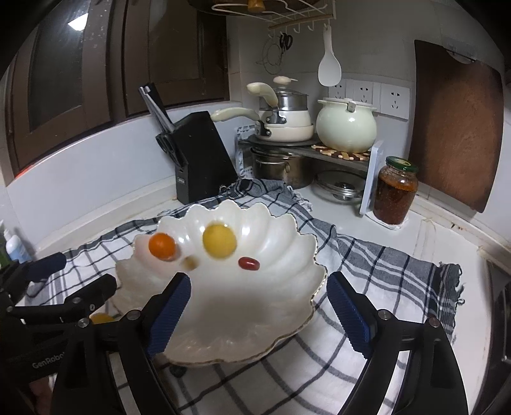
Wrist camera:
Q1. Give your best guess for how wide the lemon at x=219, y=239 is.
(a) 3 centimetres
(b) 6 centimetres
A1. (b)

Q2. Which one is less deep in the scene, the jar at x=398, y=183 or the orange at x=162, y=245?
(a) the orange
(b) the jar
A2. (a)

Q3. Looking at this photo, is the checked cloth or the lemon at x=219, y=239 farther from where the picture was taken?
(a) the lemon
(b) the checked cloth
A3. (a)

